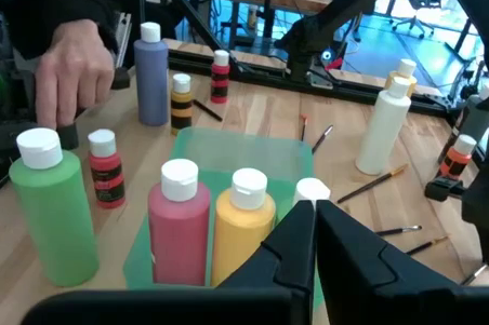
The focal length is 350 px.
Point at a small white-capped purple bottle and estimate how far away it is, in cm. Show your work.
Pixel: (149, 46)
Opposite edges: (149, 23), (153, 125)
Size in the image = √((153 - 149)² + (125 - 23)²) = 102 px
Real size ≈ 16.3 cm
Depth = focal length · real size / size in the image = 350 · 16.3 / 102 = 55.9 cm
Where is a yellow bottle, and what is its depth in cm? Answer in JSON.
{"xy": [245, 205], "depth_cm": 27.4}
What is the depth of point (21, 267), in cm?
35.3
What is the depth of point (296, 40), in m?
0.757
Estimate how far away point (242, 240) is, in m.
0.278
